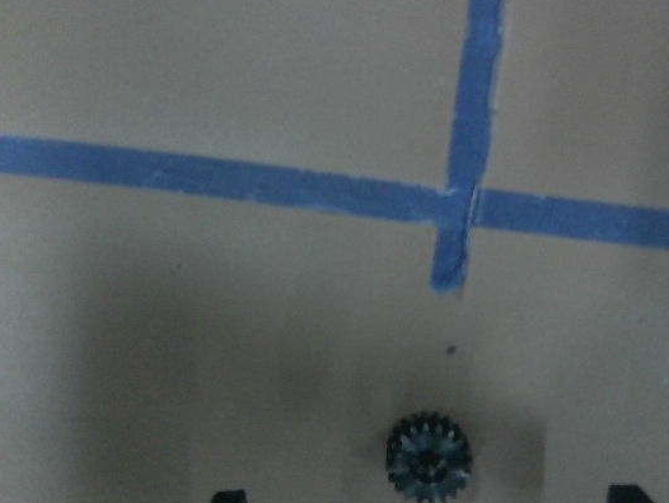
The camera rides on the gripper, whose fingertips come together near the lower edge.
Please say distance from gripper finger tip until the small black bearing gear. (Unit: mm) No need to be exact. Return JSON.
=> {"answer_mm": 13}
